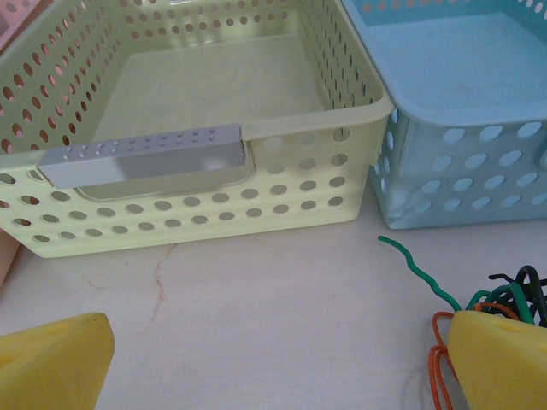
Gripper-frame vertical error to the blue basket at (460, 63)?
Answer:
up by 5.7 cm
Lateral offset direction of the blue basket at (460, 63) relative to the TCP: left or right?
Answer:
right
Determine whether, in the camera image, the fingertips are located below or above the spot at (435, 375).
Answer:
above
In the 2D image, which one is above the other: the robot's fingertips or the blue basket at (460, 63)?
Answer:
the blue basket at (460, 63)
